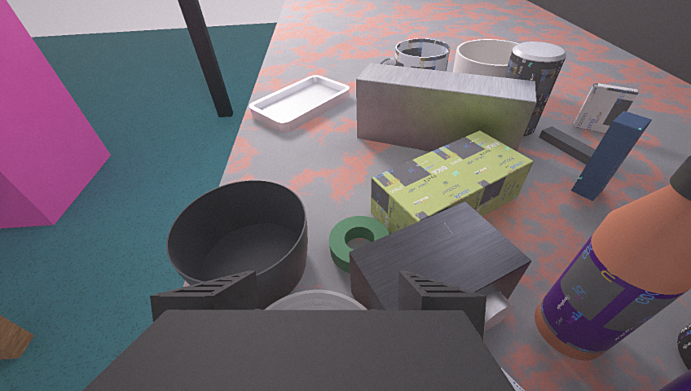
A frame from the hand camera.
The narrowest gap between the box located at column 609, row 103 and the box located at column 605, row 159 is 14 centimetres.
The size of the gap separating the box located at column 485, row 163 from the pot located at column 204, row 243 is 8 centimetres.
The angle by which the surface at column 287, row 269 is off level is 85°.
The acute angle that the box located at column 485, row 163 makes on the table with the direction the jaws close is 31°.
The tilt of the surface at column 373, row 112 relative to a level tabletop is 90°.
